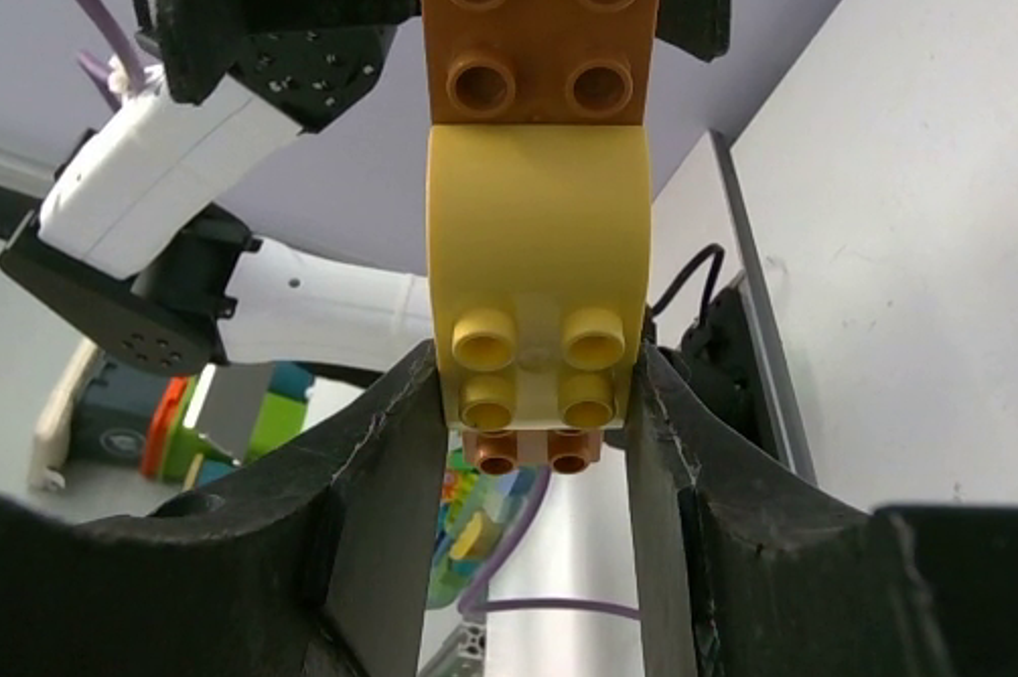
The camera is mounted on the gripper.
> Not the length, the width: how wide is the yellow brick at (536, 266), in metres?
about 0.031 m
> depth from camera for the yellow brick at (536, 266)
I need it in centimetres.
about 11.4 cm
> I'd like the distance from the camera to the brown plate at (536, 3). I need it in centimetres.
about 10.3 cm
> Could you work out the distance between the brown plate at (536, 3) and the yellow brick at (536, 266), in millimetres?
about 36 mm
